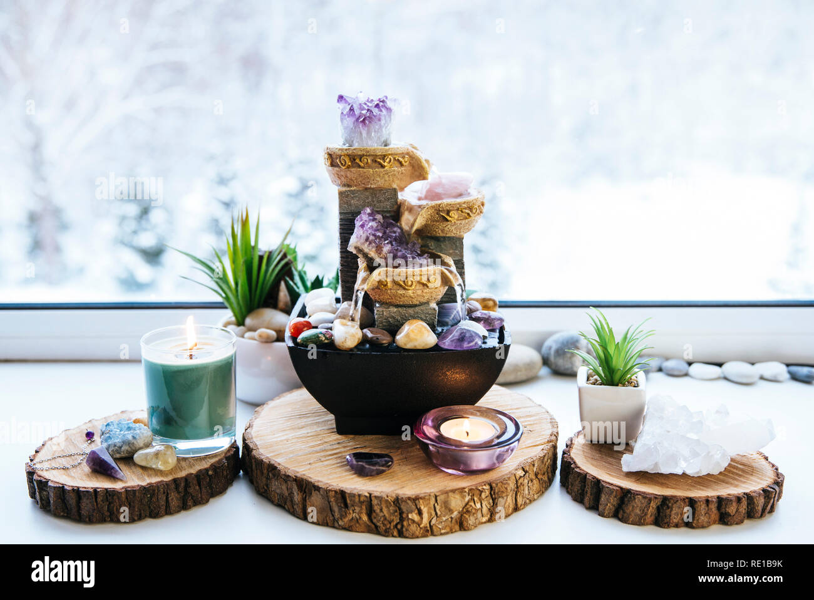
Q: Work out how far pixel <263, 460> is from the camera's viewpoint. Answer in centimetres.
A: 73.9 cm.
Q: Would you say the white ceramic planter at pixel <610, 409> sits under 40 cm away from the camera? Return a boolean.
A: False
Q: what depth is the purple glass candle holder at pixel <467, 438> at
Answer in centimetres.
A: 72.3 cm.
